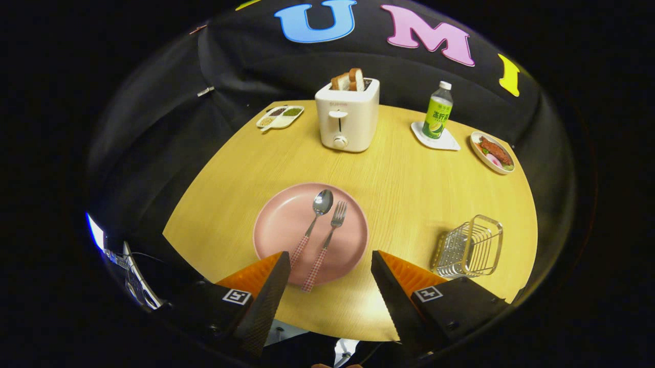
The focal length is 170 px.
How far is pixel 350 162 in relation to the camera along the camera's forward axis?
0.394 m

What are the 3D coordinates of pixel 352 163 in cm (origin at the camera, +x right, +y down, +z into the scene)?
(5.1, -7.5, 39.1)

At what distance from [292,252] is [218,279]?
7.47 inches

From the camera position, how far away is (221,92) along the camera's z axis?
62.9 cm

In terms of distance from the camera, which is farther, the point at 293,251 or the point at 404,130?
the point at 404,130

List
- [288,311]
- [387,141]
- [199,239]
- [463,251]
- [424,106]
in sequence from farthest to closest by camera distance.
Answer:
[424,106]
[387,141]
[199,239]
[288,311]
[463,251]

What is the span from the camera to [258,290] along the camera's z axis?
79 millimetres

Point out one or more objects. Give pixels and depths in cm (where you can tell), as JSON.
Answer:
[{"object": "white toaster", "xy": [348, 115], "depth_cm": 31.4}, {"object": "fork", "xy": [327, 240], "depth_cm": 27.7}, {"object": "pink plate", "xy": [286, 225], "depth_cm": 29.9}, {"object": "spoon", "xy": [313, 221], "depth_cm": 30.0}, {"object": "table", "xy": [410, 189], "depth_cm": 33.0}, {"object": "wire cutlery holder", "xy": [467, 248]}]

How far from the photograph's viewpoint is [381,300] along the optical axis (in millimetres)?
207

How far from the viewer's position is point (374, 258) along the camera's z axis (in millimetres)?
134

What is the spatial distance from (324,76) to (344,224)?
2.260ft

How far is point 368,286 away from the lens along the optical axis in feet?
0.745

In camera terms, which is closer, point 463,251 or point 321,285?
point 463,251

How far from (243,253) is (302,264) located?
12.6 centimetres

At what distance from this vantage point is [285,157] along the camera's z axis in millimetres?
425

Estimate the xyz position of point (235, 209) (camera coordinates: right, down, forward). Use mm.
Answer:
(-220, 48, 339)

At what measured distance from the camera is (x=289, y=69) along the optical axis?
0.546 meters

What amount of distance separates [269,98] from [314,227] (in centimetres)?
83.9
